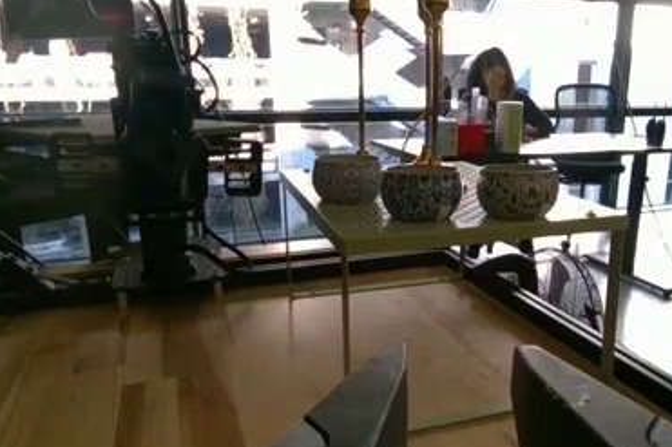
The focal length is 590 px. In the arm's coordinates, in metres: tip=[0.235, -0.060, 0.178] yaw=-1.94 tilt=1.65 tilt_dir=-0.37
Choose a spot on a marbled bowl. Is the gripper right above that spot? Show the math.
Marbled bowl: at (517, 190)
Going straight down, the gripper lands: below the picture
Error right in the picture ≈ 0.066 m
Error up in the picture ≈ 0.325 m
Picture right, in the arm's axes = (cos(yaw), sin(yaw)) = (cos(-1.94), sin(-1.94)) = (-0.361, -0.933)
Picture up, in the arm's axes = (-sin(yaw), cos(yaw)) = (0.933, -0.361)
Move = error right * picture right + error up * picture up = 0.066 * (-0.361, -0.933) + 0.325 * (0.933, -0.361) = (0.279, -0.179) m
Target = tip + move = (0.235, -0.060) + (0.279, -0.179) = (0.514, -0.239) m
Distance to move = sqrt(0.279^2 + (-0.179)^2) = 0.331 m
Lined up (within 0.02 m)? 0.331 >= 0.02, so no
